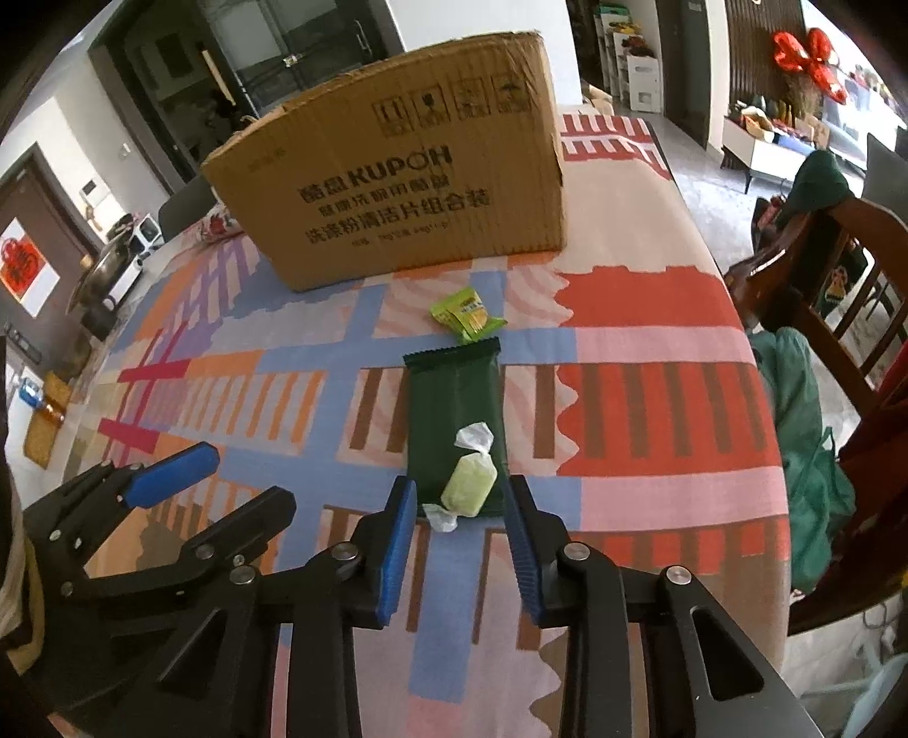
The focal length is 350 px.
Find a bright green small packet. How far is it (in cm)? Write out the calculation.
Pixel: (467, 315)
Edges: (451, 332), (482, 301)
Size in pixels = sqrt((482 - 451)**2 + (332 - 301)**2) = 44 px
True size ~ 2.6 cm
Depth = focal length * true size / size in pixels = 350 * 2.6 / 44 = 20.7 cm
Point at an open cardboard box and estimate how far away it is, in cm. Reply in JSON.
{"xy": [420, 176], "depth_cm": 17.8}
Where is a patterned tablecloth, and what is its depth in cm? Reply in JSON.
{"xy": [653, 352], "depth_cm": 16.7}
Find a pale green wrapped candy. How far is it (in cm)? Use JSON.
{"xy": [469, 480], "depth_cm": 14.0}
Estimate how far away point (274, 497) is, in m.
0.115
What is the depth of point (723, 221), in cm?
118.0
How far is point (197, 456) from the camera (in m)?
0.136
